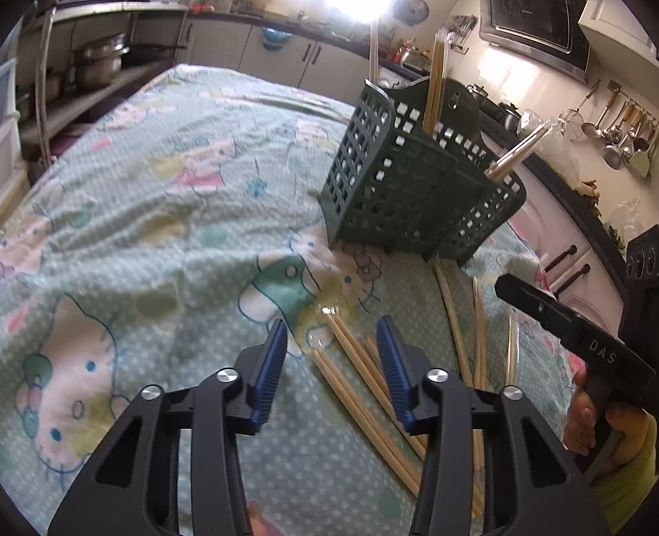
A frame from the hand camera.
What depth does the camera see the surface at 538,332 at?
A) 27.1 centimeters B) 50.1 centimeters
A
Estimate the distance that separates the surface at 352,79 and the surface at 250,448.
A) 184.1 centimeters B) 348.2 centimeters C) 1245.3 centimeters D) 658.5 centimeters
A
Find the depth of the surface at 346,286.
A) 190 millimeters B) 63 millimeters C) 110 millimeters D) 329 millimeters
A
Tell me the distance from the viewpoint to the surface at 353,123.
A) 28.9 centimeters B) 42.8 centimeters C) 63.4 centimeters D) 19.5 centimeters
D
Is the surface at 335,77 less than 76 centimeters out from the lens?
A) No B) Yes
A
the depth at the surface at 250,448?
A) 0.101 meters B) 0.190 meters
A
